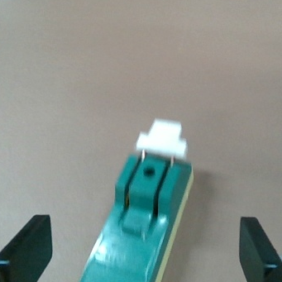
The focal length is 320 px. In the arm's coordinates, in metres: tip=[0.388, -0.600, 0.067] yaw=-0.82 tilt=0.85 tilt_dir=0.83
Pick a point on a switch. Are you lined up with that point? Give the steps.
Switch: at (138, 247)
Where the gripper would land if lowered straight down: (156, 264)
Gap right in the picture ≈ -0.012 m
Gap up in the picture ≈ 0.011 m
Picture right, in the arm's axes = (cos(yaw), sin(yaw)) = (cos(-0.82), sin(-0.82)) = (0.682, -0.731)
Picture up, in the arm's axes = (-sin(yaw), cos(yaw)) = (0.731, 0.682)
Move = gap right × picture right + gap up × picture up = -0.012 × (0.682, -0.731) + 0.011 × (0.731, 0.682) = (0.000, 0.016) m
New position = tip + move = (0.388, -0.600) + (0.000, 0.016) = (0.388, -0.584) m
Distance to move = √(0.000² + 0.016²) = 0.016 m
Lined up (within 0.02 m)? 0.016 < 0.02, so yes
